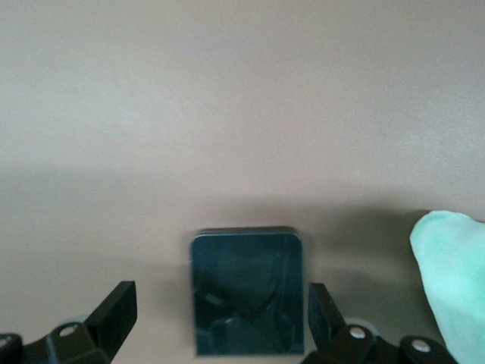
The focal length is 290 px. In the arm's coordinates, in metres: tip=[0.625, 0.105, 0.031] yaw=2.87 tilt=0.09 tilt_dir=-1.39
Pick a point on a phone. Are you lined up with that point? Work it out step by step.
Phone: pixel (245, 292)
Where the gripper would land: (228, 274)
Gap right in the picture ≈ 0.010 m
Gap up in the picture ≈ -0.012 m
Picture right, in the arm's axes = (cos(yaw), sin(yaw)) = (cos(2.87), sin(2.87)) = (-0.963, 0.268)
Picture up, in the arm's axes = (-sin(yaw), cos(yaw)) = (-0.268, -0.963)
Move = gap right × picture right + gap up × picture up = 0.010 × (-0.963, 0.268) + (-0.012) × (-0.268, -0.963) = (-0.006, 0.014) m
Target = tip + move = (0.625, 0.105) + (-0.006, 0.014) = (0.619, 0.119) m
Distance to move = √((-0.006)² + 0.014²) = 0.015 m
Lined up (within 0.02 m)? 0.015 < 0.02, so yes
